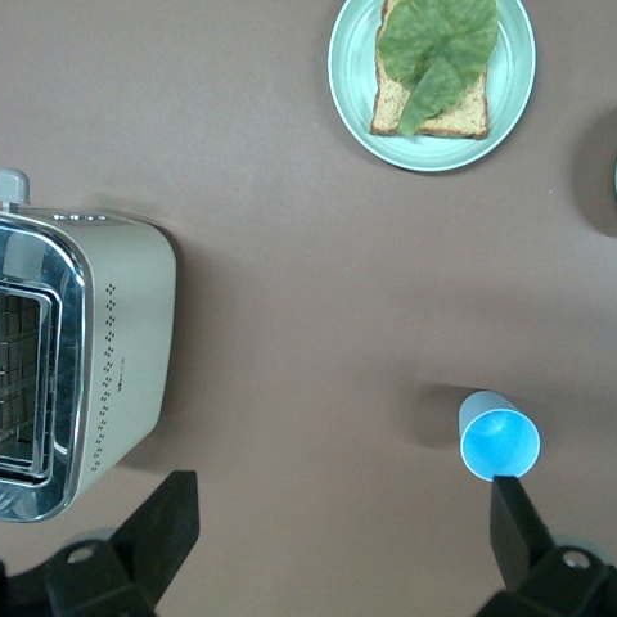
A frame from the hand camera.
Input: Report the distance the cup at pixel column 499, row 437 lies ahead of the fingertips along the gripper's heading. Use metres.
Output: 0.375
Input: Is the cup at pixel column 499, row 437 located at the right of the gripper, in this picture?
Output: Yes.
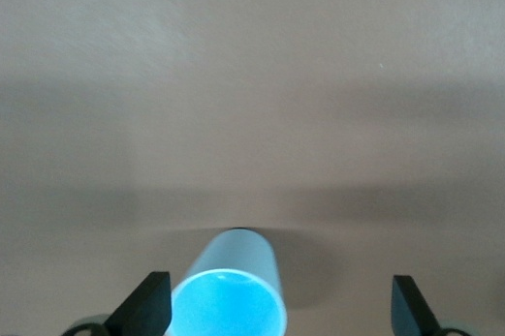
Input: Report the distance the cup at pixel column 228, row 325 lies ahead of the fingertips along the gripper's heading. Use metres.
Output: 0.111
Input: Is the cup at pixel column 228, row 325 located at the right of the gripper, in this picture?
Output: No.
